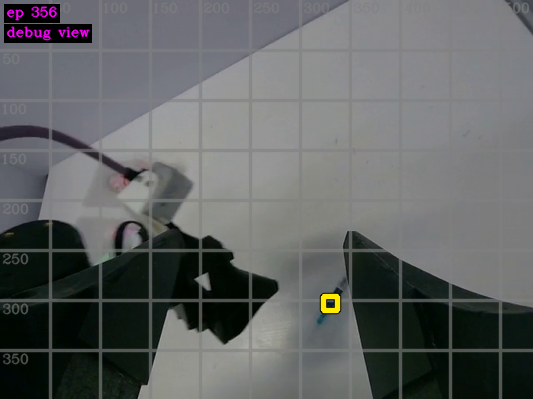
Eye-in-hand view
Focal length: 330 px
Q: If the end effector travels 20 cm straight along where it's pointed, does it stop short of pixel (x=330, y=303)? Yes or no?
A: no
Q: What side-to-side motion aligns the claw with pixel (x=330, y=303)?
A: right by 7.9 cm
